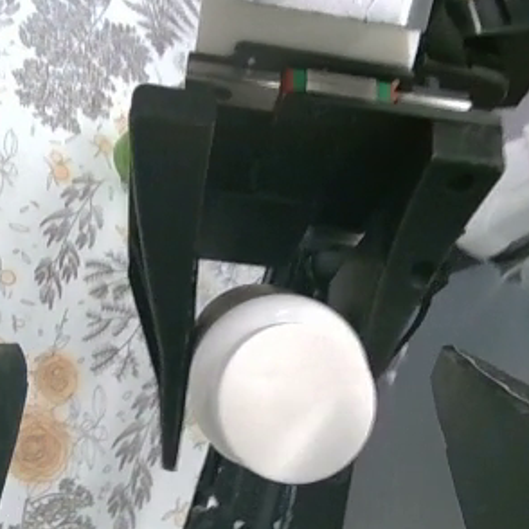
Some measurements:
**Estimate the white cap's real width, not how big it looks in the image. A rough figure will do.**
~5 centimetres

